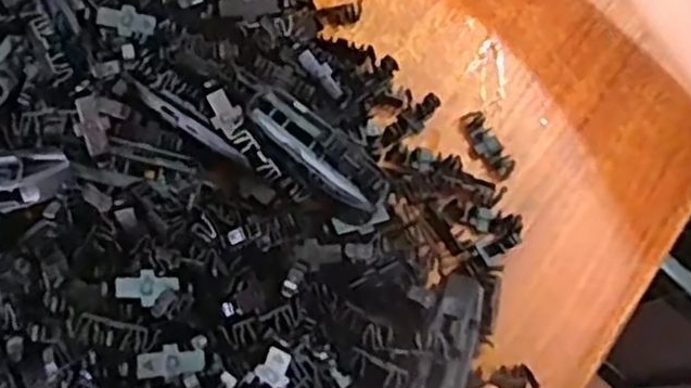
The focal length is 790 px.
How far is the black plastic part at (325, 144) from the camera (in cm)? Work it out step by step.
Edges: (249, 102), (383, 199)
True span ≈ 7.3 cm
Apparent span = √((383 − 249)² + (199 − 102)²) = 165 px
Distance = focal length × true span / apparent span = 790 × 7.3 / 165 = 35.0 cm
